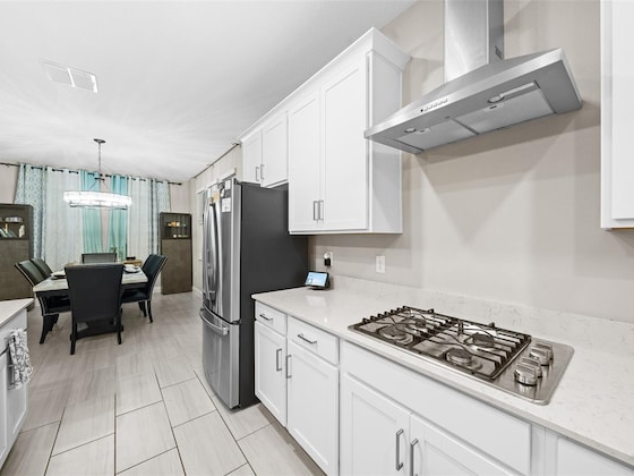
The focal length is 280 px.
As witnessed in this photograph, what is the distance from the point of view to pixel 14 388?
1668mm

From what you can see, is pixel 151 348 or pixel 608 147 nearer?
pixel 608 147

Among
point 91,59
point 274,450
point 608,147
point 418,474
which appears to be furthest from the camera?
point 91,59

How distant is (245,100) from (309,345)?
2.60m

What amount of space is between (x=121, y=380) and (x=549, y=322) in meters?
3.27

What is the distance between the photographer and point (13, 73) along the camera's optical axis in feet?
8.31

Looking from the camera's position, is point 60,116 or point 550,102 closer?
point 550,102

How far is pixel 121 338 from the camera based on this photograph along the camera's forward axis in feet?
12.0

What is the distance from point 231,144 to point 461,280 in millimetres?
3918

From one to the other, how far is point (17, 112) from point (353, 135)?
3924 millimetres

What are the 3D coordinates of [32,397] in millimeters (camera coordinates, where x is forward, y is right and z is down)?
(2382, -2279, 1279)

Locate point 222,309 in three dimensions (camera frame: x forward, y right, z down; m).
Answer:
(2.14, -0.70, 0.54)

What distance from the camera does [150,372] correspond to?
109 inches

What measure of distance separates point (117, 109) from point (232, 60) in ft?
5.69

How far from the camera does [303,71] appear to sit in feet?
8.13

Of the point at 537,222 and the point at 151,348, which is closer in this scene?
the point at 537,222

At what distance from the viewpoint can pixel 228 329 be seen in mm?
2077

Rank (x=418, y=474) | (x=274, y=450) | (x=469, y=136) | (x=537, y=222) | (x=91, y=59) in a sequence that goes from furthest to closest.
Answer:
(x=91, y=59), (x=274, y=450), (x=469, y=136), (x=537, y=222), (x=418, y=474)

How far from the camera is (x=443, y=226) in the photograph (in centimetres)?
160

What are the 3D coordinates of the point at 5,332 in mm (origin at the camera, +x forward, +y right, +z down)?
(1594, -1663, 506)

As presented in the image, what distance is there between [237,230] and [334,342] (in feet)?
3.68

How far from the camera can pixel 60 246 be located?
18.7ft

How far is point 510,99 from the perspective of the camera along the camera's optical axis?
3.41 ft
